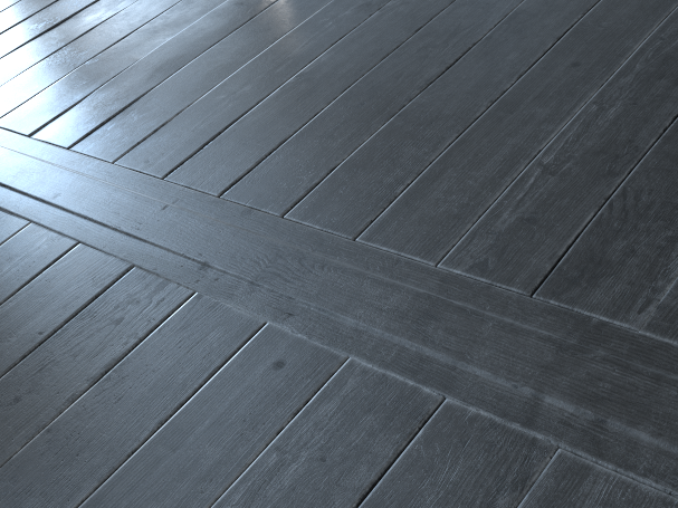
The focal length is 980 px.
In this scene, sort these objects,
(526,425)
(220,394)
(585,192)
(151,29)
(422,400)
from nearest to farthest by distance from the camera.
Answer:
(526,425) < (422,400) < (220,394) < (585,192) < (151,29)

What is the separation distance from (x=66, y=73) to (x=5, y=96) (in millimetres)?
165

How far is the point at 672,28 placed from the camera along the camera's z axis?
186cm

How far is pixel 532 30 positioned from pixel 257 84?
0.62 metres

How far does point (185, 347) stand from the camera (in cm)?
155

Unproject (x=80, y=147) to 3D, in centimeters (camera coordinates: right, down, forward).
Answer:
(-57, -24, 219)

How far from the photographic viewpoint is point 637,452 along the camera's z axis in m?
1.16

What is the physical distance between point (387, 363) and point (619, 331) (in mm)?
320

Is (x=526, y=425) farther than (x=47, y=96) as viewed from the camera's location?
No

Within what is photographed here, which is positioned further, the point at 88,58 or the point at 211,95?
the point at 88,58

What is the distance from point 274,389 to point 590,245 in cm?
51

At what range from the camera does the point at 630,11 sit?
196 cm

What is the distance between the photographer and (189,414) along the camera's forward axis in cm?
143

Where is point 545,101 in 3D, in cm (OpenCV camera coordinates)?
(38, -28, 179)

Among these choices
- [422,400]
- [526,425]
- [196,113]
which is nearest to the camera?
[526,425]

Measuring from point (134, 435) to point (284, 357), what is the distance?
0.23m

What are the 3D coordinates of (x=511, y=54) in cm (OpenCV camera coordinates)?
(35, -41, 197)

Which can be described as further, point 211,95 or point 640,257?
point 211,95

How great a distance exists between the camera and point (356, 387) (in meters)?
1.37

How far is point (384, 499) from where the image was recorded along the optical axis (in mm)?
1220

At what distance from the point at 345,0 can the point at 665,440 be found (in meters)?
1.56

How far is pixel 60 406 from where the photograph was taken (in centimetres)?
153

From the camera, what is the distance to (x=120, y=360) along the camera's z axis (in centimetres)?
158
